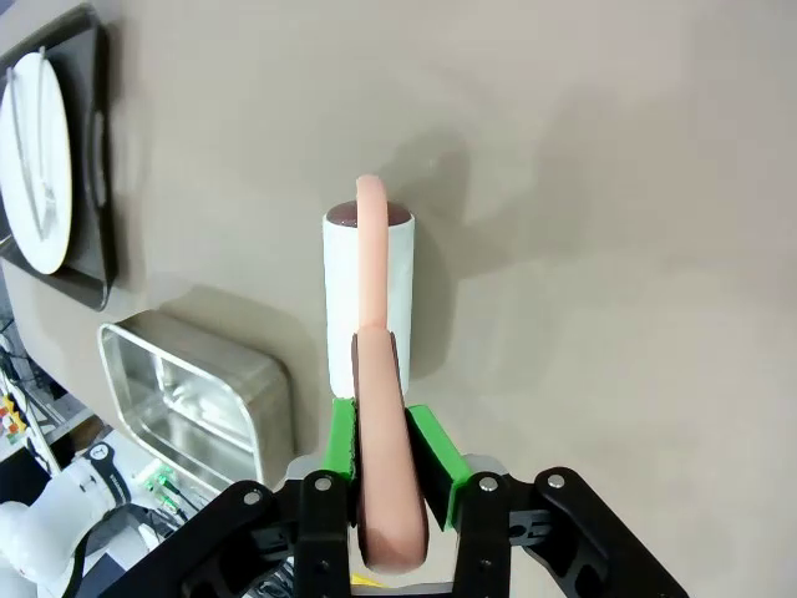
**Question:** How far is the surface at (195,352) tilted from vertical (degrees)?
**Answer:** 12

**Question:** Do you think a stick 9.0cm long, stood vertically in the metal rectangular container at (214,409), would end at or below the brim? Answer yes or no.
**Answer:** No

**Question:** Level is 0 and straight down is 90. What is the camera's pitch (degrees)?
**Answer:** 57

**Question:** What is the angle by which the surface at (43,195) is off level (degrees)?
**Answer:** 2

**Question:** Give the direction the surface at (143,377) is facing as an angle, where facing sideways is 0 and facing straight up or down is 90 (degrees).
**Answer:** 6

